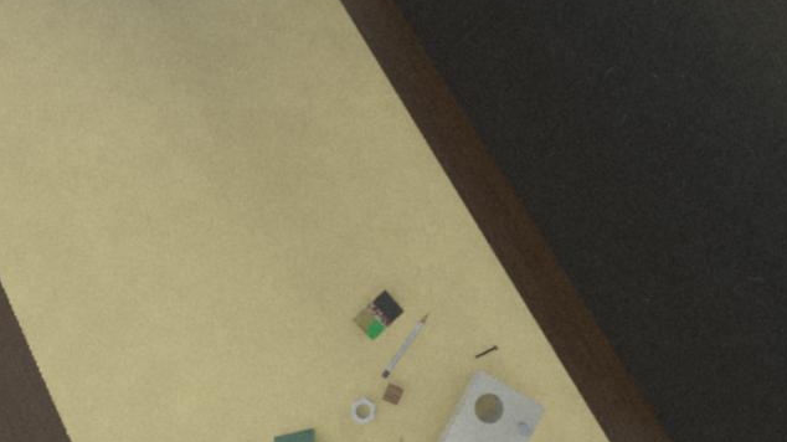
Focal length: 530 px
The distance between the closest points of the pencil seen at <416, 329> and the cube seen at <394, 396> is 0.007 m.
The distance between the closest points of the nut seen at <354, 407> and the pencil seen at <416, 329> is 0.037 m.
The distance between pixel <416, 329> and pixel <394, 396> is 0.099 m.
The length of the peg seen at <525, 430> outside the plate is 0.024 m.
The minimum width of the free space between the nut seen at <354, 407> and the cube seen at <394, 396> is 0.013 m.
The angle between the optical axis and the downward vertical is 13 degrees.
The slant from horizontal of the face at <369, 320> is 49 degrees.
